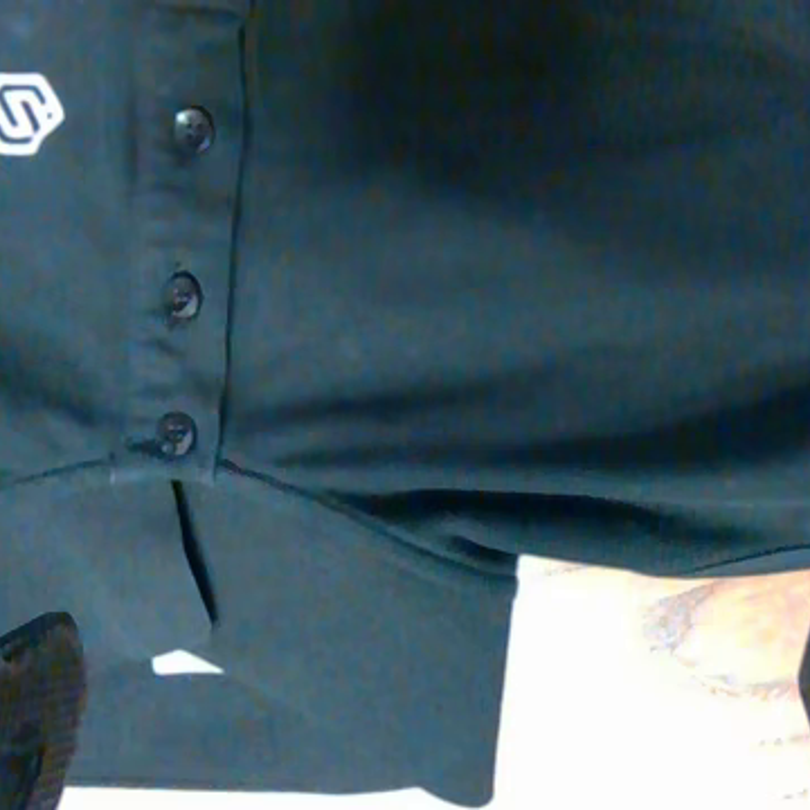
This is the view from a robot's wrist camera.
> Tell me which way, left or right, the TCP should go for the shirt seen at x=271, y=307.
left
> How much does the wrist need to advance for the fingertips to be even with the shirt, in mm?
131 mm
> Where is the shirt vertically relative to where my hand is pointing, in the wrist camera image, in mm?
8 mm up
